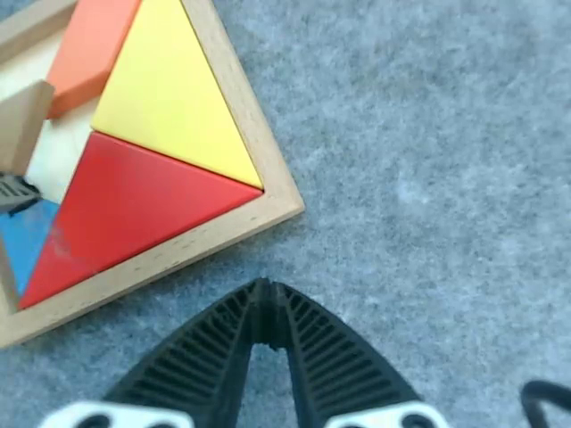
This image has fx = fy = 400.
From the viewpoint of this photo, the spot at (278, 53) is 14.7cm away.
The depth of the spot at (291, 31) is 14.8cm.
Of the spot at (30, 138) and the spot at (303, 385), the one sitting further away is the spot at (30, 138).
From where the picture was taken, the spot at (233, 147) is about 13.6cm away.
